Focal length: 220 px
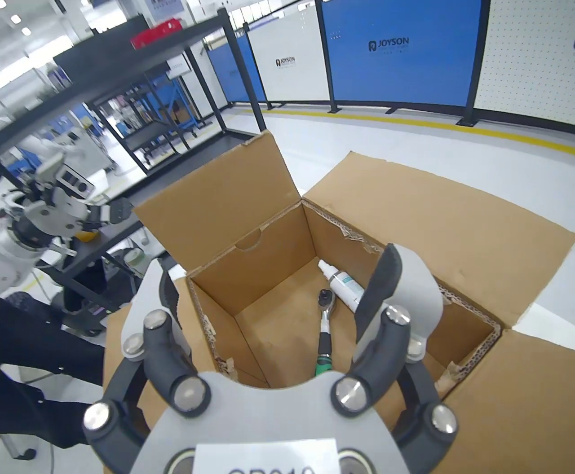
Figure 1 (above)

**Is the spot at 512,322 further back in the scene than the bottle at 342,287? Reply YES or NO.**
NO

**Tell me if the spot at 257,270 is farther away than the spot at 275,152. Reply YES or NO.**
YES

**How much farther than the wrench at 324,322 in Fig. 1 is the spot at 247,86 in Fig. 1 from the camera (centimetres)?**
26.5 cm

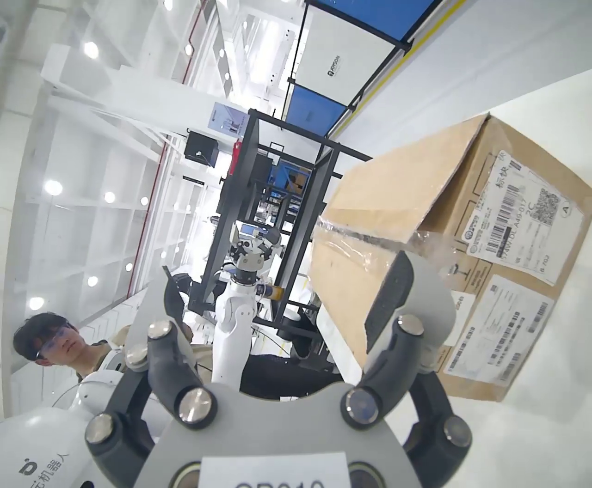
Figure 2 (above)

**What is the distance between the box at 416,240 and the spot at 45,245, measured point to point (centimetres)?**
476.5 cm

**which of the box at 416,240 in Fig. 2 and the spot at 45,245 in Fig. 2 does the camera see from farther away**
the spot at 45,245 in Fig. 2

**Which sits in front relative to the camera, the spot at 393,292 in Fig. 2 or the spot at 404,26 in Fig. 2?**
the spot at 393,292 in Fig. 2

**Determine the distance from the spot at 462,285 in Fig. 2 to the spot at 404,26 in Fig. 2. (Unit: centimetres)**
288.4 cm

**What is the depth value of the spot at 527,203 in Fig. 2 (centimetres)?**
17.5 cm

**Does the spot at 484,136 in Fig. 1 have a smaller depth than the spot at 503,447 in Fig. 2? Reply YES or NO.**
NO

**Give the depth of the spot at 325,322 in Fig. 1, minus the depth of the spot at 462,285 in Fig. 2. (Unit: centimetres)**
17.2 cm

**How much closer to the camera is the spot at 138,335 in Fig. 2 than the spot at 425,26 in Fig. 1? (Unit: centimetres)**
143.7 cm

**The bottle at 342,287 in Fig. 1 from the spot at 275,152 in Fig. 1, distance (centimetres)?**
24.5 cm

